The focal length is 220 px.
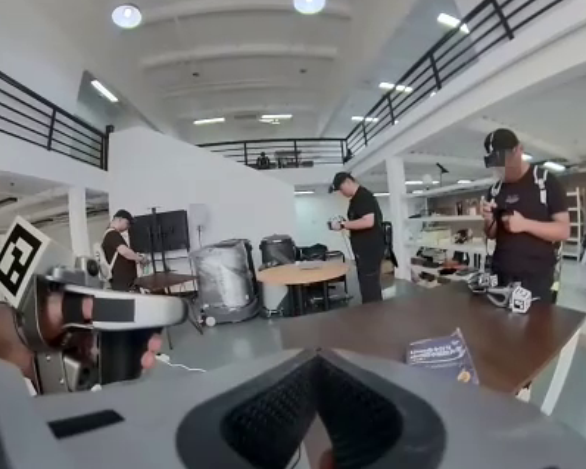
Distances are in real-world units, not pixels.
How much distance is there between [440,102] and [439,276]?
245.2cm

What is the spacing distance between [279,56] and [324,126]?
306.7 centimetres

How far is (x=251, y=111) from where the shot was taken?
7747mm

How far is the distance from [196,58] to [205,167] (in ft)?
10.95

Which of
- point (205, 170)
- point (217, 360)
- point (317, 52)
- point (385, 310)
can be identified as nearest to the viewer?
point (385, 310)

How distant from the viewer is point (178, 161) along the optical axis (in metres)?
4.18

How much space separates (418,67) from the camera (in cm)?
273.2

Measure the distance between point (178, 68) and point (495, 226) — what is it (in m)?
7.57

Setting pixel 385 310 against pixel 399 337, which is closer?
pixel 399 337

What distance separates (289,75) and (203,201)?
4.88m

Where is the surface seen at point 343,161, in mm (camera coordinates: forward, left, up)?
(6259, -1466, 2161)

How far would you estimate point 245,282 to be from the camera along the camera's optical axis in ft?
9.86

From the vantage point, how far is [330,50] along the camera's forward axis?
5.04m

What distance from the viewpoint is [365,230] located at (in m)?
2.06

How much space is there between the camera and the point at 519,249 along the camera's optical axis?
2.621 ft

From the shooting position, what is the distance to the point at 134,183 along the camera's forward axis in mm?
4028

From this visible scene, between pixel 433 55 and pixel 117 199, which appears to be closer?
pixel 433 55

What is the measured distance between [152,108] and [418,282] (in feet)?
28.89

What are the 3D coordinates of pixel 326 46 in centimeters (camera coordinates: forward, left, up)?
(490.7, -76.4, 503.2)

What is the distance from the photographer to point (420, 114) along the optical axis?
2643 mm

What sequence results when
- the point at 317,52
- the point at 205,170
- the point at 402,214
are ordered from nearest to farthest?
the point at 402,214, the point at 205,170, the point at 317,52

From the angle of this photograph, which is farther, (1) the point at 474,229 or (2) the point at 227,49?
(2) the point at 227,49

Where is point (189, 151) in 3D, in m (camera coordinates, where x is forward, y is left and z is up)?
(4.229, 2.120, 1.684)
